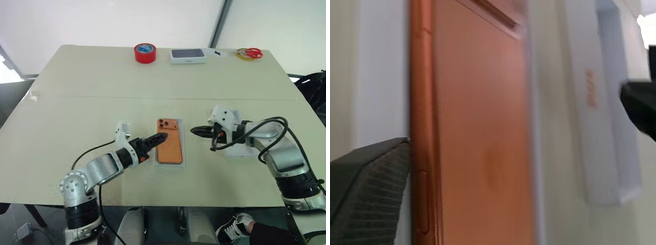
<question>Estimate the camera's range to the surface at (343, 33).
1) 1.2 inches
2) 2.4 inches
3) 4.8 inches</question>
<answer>3</answer>
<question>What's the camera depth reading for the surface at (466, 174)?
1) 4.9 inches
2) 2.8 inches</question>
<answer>1</answer>
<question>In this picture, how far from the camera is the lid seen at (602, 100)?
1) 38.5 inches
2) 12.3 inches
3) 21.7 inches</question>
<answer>2</answer>
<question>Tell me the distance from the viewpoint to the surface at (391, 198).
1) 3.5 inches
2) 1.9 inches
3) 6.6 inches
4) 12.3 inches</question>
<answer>1</answer>
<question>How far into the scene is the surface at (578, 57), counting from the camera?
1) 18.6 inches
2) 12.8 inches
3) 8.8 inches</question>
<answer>2</answer>
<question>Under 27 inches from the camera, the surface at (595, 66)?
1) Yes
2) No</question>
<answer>1</answer>
